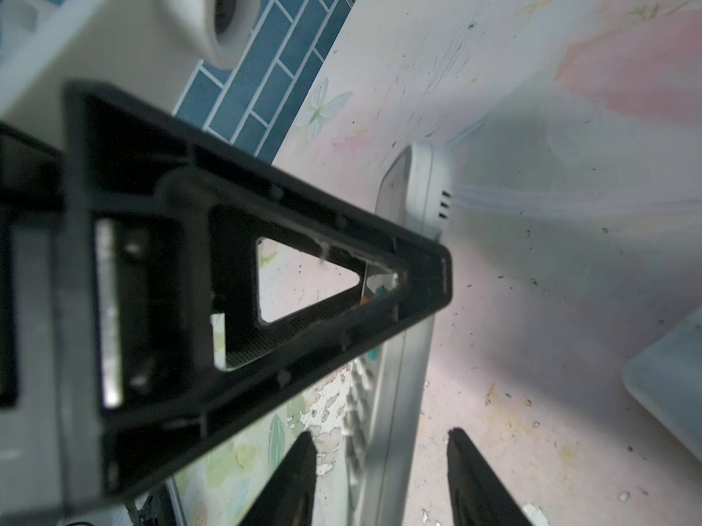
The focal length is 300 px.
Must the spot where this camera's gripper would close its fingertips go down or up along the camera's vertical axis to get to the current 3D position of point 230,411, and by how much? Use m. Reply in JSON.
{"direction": "up", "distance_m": 0.027}

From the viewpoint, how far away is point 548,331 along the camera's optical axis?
0.560ft

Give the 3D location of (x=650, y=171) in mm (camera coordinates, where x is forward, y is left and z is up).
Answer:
(165, -180, 52)

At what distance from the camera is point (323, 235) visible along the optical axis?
2.68 inches

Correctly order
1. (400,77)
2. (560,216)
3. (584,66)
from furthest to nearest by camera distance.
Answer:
(400,77) → (584,66) → (560,216)

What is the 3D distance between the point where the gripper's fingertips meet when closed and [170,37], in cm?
13.4

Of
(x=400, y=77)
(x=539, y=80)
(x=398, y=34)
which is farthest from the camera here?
(x=398, y=34)

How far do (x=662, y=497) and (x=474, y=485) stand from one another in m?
0.136

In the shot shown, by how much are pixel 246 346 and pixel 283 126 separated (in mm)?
516

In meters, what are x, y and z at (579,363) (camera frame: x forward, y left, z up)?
(0.156, -0.130, -0.053)

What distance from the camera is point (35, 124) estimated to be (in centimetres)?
7.8

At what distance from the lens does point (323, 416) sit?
259 mm

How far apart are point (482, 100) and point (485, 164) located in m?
0.068

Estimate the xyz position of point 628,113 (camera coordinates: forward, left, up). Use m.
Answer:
(0.183, -0.183, 0.092)

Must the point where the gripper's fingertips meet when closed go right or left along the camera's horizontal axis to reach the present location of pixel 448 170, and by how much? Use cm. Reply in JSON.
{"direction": "right", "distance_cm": 2.1}

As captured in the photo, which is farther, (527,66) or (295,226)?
(527,66)

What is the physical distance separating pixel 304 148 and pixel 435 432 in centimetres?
39.2

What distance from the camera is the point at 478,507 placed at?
0.061 metres

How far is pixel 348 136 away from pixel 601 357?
1.117ft

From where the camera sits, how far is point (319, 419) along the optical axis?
0.857ft

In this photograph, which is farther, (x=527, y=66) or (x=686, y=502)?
(x=527, y=66)

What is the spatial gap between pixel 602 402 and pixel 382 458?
14.1cm

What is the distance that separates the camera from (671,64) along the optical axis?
17.8 cm

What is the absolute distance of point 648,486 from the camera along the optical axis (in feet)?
0.404

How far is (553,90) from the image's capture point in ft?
0.736

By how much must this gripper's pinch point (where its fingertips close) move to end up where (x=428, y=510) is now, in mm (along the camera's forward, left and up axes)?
(88, -42, -94)

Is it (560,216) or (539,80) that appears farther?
(539,80)
